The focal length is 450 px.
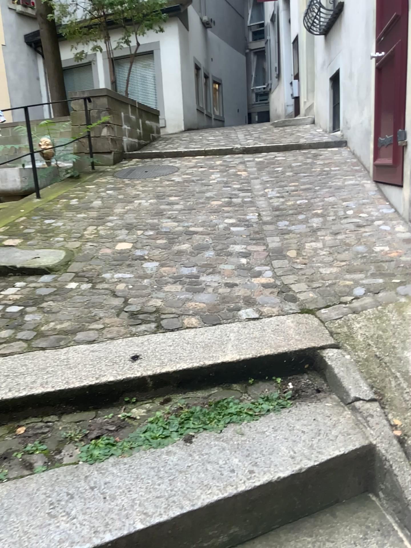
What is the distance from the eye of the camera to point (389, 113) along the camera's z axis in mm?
3373

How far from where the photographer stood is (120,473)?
4.11ft

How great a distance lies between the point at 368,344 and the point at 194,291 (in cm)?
89

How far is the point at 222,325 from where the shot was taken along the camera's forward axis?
197 cm

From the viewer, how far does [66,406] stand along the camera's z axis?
5.15 feet

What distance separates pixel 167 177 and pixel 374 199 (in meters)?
2.09

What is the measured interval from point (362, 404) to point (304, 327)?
480 millimetres

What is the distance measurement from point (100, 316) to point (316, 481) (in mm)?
1164

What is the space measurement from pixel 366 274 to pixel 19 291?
1806mm

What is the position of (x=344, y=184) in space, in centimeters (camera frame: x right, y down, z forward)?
(119, -71, 385)

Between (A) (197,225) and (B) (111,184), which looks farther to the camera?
(B) (111,184)

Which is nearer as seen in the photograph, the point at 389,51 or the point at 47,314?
the point at 47,314

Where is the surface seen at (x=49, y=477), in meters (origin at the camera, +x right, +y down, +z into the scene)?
(-0.43, 0.58, 1.25)

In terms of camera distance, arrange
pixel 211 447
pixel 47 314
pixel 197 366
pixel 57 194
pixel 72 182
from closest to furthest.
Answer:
pixel 211 447 < pixel 197 366 < pixel 47 314 < pixel 57 194 < pixel 72 182

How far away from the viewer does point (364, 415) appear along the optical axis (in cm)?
145

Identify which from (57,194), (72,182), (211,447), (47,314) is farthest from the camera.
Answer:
(72,182)

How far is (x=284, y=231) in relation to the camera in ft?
9.88

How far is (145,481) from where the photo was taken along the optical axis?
4.00 feet

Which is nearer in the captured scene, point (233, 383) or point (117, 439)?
point (117, 439)

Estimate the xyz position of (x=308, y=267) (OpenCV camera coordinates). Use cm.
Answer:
(56, 0, 247)

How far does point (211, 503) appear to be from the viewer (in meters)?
1.16

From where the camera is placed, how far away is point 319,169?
451 cm

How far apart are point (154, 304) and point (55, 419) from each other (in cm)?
78
